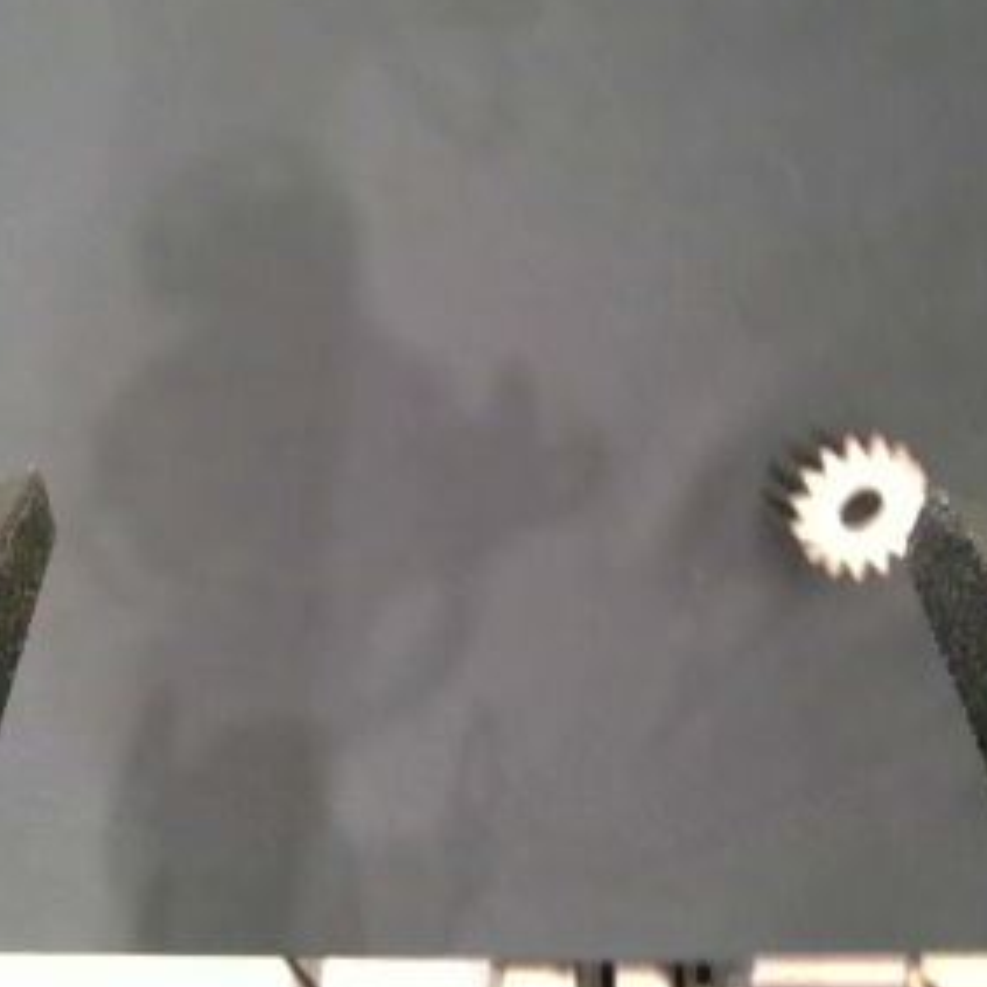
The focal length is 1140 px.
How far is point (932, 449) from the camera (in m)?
0.365
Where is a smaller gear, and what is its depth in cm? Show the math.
Location: (852, 502)
Edge pixels: (795, 538), (923, 474)
Apparent size = sqrt((923 - 795)^2 + (538 - 474)^2) = 143 px
Real size ≈ 4.3 cm
Distance = focal length * real size / apparent size = 1140 * 4.3 / 143 = 34.3 cm
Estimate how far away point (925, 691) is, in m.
0.390
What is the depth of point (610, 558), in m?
0.368
